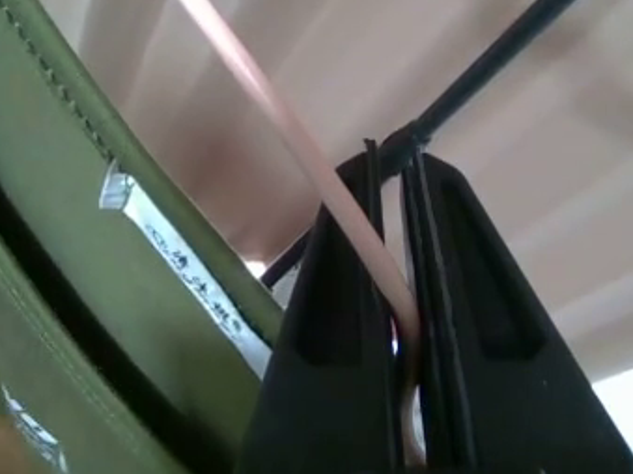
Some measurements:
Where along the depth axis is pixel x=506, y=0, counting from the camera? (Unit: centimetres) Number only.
72.3
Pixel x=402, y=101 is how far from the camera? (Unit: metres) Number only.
0.881
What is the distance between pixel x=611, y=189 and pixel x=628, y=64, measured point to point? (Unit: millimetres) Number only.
254
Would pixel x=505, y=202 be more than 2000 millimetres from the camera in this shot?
Nope
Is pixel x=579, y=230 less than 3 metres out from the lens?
Yep
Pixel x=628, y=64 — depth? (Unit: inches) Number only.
30.2
